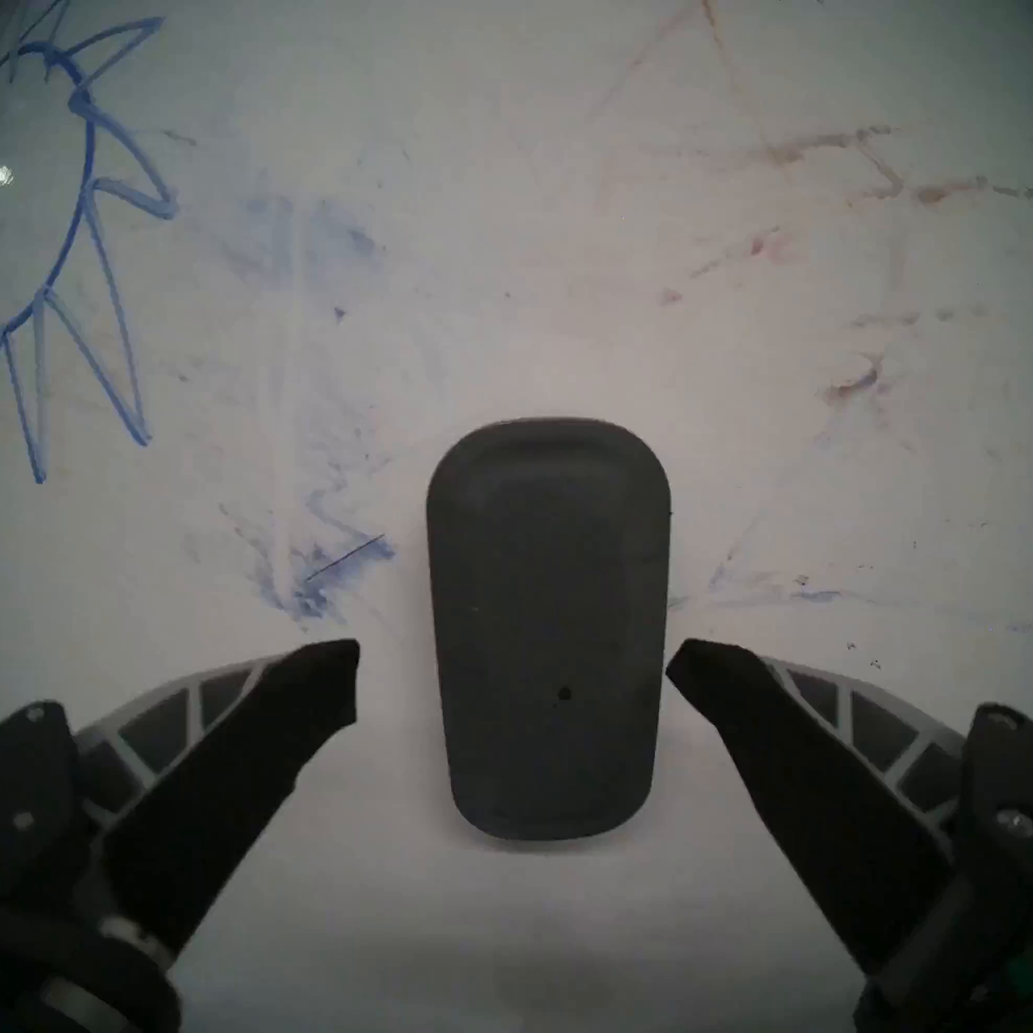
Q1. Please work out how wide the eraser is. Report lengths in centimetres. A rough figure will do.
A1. 6 centimetres

